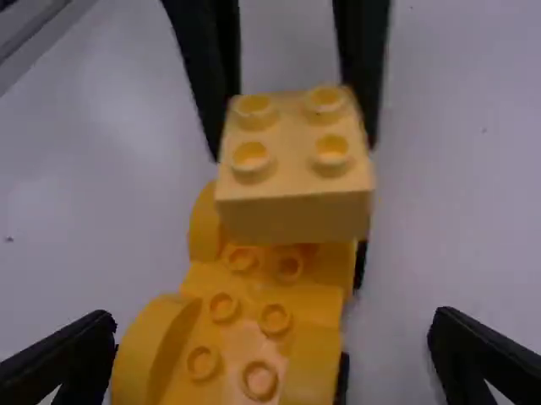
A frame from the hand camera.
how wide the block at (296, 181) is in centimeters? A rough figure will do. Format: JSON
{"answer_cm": 3}
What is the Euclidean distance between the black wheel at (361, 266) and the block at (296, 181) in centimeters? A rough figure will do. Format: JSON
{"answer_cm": 5}
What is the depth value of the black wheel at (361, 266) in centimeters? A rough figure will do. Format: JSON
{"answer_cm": 11}
